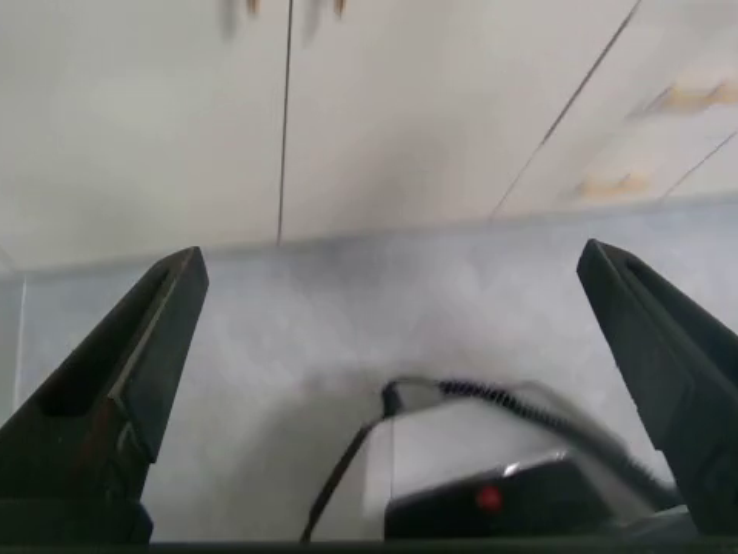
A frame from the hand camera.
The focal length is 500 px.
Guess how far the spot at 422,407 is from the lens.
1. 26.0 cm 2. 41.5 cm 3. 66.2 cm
3. 66.2 cm
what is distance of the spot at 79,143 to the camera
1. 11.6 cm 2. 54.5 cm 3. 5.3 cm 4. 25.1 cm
2. 54.5 cm
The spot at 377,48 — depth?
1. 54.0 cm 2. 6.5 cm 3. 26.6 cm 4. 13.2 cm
1. 54.0 cm
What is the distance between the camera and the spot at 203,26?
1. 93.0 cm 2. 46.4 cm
2. 46.4 cm
